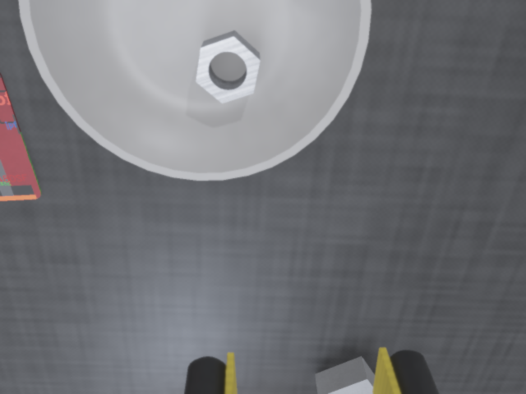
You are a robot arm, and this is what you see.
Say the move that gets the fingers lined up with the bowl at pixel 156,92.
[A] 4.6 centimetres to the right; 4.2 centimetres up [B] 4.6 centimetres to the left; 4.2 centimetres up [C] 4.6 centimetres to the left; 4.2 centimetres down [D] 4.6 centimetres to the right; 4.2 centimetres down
B

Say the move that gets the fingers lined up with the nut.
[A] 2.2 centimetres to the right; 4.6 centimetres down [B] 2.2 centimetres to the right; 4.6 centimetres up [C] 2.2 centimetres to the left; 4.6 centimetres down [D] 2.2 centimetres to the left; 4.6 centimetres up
D

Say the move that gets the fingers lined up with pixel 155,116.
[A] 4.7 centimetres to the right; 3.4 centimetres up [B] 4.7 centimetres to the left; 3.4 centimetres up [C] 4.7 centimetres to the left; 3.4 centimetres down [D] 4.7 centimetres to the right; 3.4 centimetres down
B

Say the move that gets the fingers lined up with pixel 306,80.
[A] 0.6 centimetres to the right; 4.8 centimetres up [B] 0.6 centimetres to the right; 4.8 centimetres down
A

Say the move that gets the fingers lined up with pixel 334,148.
2.0 centimetres to the right; 1.8 centimetres up

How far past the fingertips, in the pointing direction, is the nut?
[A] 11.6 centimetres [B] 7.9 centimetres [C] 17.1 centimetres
B

